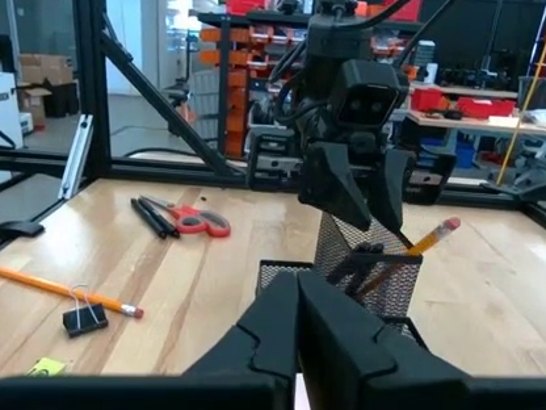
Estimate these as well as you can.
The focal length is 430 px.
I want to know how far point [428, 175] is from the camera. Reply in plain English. The distance from the camera to point [428, 175] is 39.7 cm.
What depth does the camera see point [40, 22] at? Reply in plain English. The photo places point [40, 22] at a depth of 370.2 cm.
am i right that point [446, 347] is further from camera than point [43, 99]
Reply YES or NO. NO.
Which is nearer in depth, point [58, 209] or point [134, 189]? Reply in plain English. Of point [58, 209] and point [134, 189], the one in front from the camera's view is point [58, 209].
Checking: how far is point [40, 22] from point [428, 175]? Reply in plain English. The Euclidean distance from point [40, 22] to point [428, 175] measures 428.9 cm.
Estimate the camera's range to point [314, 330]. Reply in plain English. Looking through the camera, point [314, 330] is about 8.1 cm away.
